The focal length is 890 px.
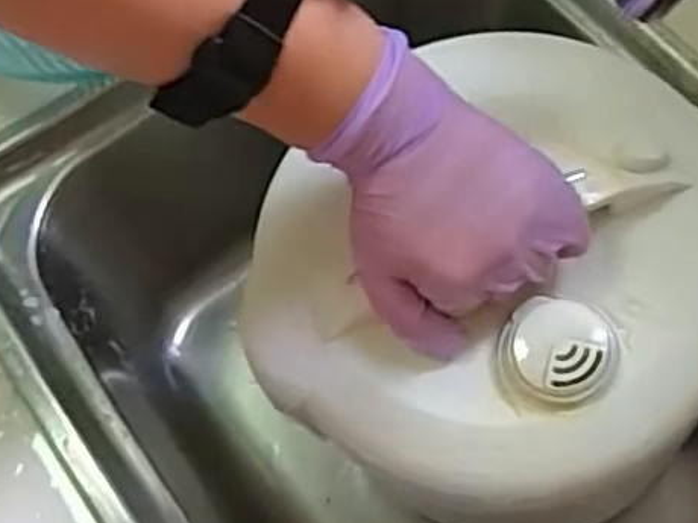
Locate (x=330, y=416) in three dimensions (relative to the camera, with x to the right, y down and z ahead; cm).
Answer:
(-0.8, 7.5, 43.3)

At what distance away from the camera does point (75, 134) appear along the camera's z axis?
22.89 inches

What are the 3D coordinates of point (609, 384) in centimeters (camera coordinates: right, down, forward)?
(11.9, 5.7, 39.6)

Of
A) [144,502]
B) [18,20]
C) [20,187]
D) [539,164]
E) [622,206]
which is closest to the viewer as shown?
[18,20]

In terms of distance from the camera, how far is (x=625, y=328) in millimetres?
408

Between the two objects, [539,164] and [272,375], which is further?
[272,375]

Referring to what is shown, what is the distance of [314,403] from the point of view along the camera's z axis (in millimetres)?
438

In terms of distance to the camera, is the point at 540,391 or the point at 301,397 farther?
the point at 301,397

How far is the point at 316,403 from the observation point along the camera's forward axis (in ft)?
1.434

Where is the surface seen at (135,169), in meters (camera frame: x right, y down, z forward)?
(-0.138, -0.061, 0.616)

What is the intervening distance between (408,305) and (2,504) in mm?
248

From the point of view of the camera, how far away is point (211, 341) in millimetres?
722

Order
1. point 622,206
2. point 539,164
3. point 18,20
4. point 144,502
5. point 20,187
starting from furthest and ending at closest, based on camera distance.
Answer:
point 20,187, point 144,502, point 622,206, point 539,164, point 18,20

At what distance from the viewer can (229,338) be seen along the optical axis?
72.1cm

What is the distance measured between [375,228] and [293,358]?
0.287 ft

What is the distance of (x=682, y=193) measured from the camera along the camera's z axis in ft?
1.395

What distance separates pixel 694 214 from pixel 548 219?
9.2 centimetres

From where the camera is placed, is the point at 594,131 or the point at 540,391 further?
the point at 594,131

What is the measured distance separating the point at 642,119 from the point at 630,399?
14.5 cm

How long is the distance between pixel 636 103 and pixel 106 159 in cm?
33.9

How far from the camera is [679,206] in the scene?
0.425 metres

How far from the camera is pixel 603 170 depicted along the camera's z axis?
41.6 centimetres

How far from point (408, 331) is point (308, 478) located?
292mm
